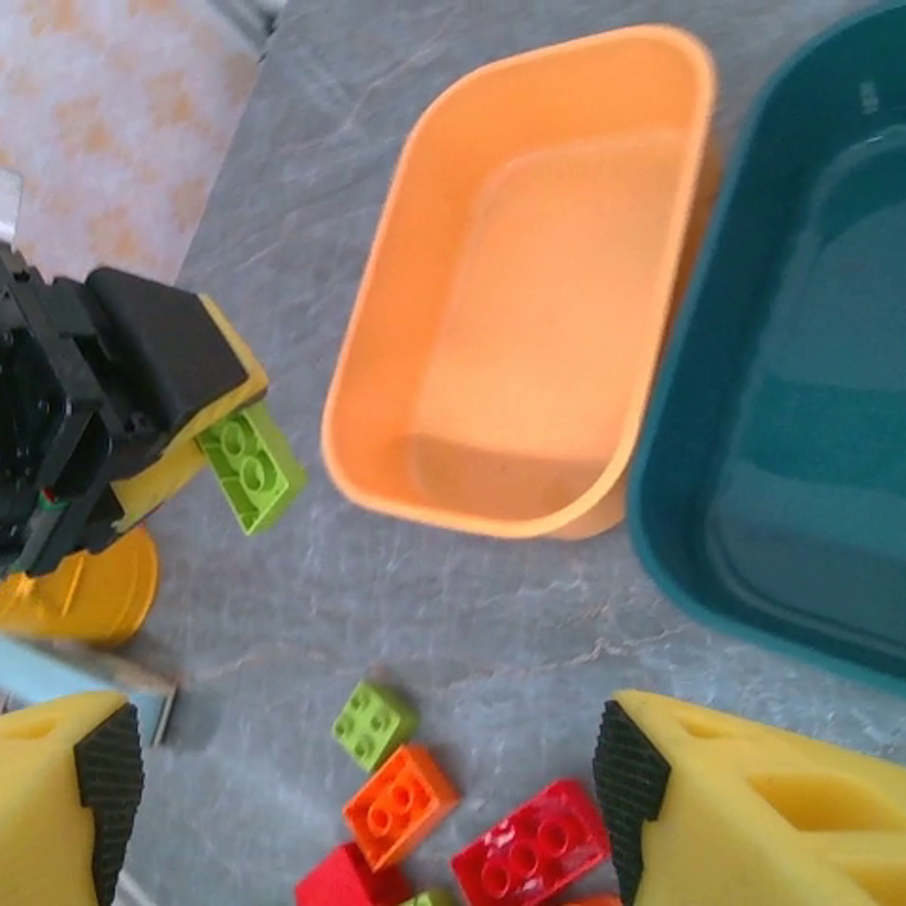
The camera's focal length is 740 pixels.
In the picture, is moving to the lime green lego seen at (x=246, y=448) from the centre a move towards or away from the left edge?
Towards
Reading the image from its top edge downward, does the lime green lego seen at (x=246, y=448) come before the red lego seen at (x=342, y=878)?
Yes
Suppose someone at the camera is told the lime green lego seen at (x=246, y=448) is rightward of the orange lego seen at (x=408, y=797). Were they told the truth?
No
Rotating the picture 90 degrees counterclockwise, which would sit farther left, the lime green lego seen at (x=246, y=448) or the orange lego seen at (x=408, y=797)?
The lime green lego
